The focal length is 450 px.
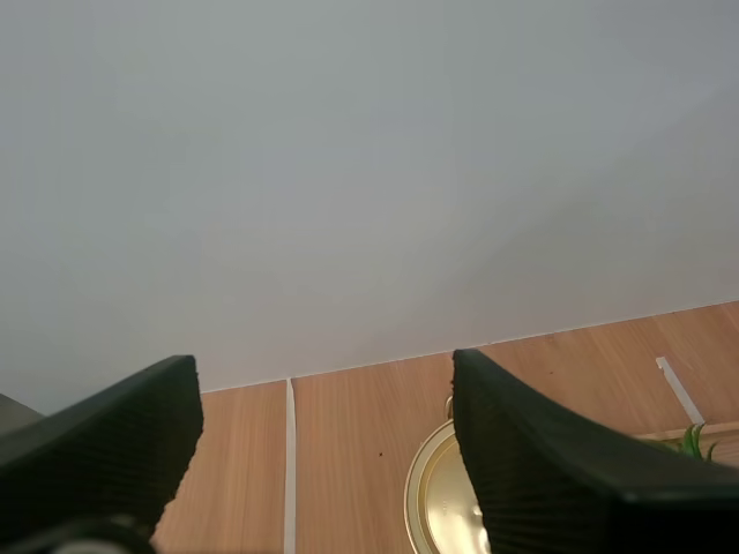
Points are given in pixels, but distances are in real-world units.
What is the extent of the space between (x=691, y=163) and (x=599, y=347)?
24.8 cm

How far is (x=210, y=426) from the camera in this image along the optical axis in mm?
572

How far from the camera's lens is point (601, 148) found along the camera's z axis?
0.371 metres

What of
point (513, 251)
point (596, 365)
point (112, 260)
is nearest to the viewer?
point (112, 260)

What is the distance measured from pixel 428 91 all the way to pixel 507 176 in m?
0.109

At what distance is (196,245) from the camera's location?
1.329 ft

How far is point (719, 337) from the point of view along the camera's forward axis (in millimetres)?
535

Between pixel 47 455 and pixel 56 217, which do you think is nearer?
pixel 47 455

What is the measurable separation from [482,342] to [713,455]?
26.0cm

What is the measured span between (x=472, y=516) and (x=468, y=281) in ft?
0.742

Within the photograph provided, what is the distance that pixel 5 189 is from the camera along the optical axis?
339 mm

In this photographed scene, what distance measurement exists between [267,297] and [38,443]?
407 mm

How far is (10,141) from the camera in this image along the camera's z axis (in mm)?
311

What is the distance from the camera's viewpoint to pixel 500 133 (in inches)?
13.84

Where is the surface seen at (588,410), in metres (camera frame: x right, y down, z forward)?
(0.239, 0.153, 0.506)

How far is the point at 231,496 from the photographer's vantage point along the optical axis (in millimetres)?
508

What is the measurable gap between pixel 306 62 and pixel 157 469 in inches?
10.56

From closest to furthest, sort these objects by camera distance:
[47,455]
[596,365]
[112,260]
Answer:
[47,455]
[112,260]
[596,365]

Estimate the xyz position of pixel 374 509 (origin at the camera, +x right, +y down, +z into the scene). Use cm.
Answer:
(-0.3, 25.0, 47.5)

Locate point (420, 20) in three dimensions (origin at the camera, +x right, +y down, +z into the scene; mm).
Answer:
(27, -161, 281)

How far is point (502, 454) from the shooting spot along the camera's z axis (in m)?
0.084

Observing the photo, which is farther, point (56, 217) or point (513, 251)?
point (513, 251)
